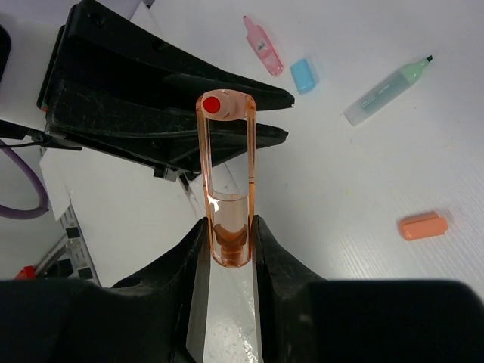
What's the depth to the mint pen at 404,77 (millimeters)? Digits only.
324
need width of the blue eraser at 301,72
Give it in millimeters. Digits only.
24
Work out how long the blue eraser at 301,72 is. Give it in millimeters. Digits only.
42
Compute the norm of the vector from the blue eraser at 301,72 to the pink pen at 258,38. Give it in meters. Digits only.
0.098
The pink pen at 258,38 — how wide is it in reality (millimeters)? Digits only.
26
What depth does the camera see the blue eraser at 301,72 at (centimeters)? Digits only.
38.8
